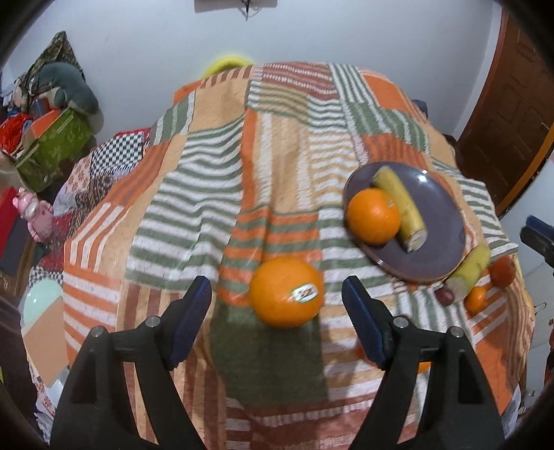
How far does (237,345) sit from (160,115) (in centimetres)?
136.9

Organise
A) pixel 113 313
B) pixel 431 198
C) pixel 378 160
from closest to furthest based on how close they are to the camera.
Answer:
pixel 113 313 → pixel 431 198 → pixel 378 160

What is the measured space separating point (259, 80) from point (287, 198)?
0.916 feet

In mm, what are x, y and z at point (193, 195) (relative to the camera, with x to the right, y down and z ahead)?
(-114, -39, 272)

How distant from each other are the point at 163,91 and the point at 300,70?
953 mm

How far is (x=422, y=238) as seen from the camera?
210 millimetres

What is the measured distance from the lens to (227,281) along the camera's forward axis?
19.5cm

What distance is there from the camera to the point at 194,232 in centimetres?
22.7

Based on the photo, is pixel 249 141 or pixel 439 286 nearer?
pixel 439 286

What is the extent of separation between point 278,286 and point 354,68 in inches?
26.20

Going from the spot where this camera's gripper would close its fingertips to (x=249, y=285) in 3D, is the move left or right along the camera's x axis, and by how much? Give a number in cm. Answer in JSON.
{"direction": "left", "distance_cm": 2.4}

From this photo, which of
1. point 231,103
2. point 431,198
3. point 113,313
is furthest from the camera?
point 231,103

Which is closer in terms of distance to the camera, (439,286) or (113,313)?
(113,313)

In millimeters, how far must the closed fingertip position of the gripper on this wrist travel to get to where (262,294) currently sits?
41

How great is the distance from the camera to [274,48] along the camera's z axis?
2.835ft

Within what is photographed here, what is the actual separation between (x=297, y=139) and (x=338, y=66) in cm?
37.8

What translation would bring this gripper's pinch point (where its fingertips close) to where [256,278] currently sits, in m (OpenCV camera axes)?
(-0.017, 0.012, 0.045)

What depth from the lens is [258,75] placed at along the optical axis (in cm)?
37.2

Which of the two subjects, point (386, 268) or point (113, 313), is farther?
point (386, 268)

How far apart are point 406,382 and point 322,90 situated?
51.7 centimetres

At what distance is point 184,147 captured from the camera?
1.070ft

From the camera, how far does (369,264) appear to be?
0.705 ft

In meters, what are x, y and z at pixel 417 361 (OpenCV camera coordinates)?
(0.047, 0.046, 0.049)

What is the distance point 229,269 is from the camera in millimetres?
202

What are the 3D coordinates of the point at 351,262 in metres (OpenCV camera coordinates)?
(0.078, 0.042, 0.215)

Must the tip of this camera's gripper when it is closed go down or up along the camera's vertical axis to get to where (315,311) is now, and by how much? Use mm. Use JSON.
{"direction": "down", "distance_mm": 37}

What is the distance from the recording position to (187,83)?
3.059 ft
